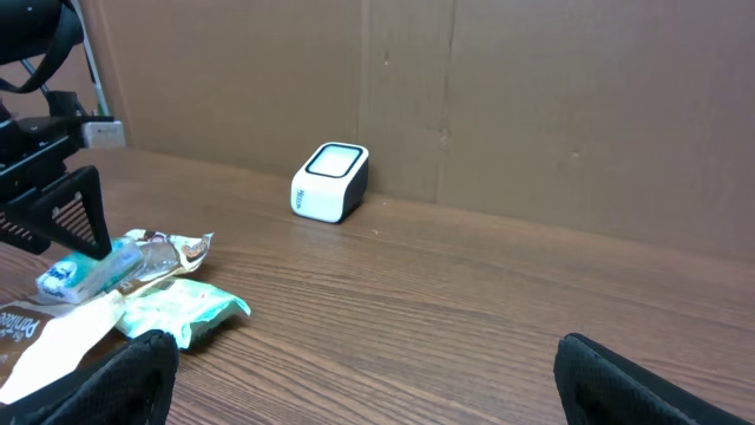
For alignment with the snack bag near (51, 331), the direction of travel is left.
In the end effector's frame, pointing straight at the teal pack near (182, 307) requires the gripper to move down.
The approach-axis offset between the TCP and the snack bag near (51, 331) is 16 cm.
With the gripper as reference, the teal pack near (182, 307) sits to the left.
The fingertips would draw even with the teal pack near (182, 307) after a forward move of 20 cm.
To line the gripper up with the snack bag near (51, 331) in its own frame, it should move 26 cm to the left and 14 cm down.
